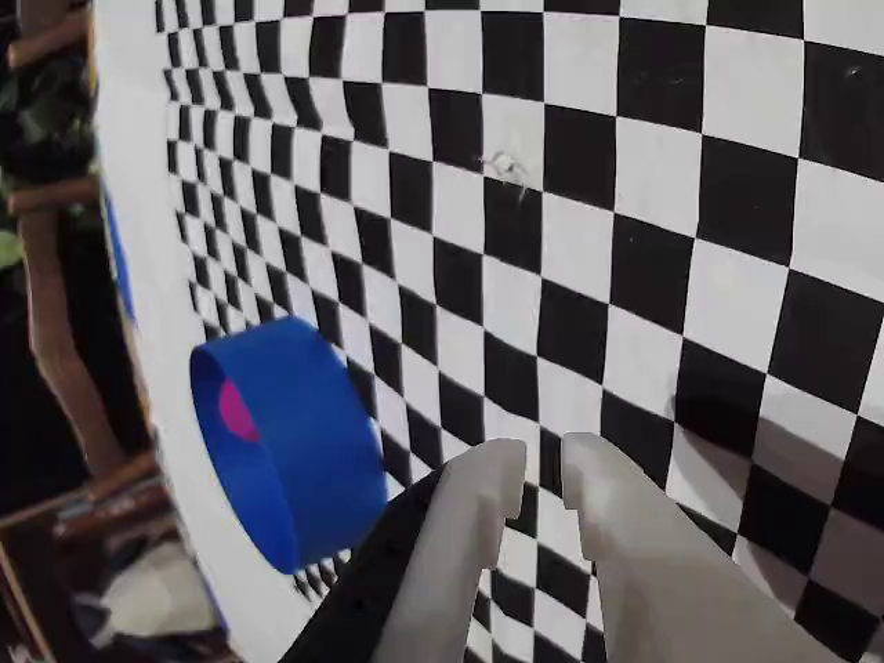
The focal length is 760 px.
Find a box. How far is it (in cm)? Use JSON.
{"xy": [311, 444], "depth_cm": 25.2}
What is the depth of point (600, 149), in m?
0.148
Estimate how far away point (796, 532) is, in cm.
13.6
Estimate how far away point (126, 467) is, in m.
0.735
